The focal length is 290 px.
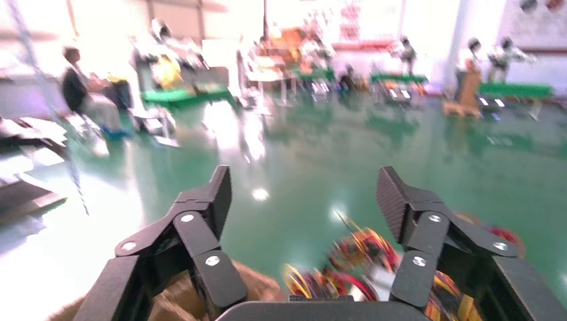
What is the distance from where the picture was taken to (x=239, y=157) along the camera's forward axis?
8.820 feet

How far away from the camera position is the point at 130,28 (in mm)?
4228

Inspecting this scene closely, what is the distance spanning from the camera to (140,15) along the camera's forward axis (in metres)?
4.262
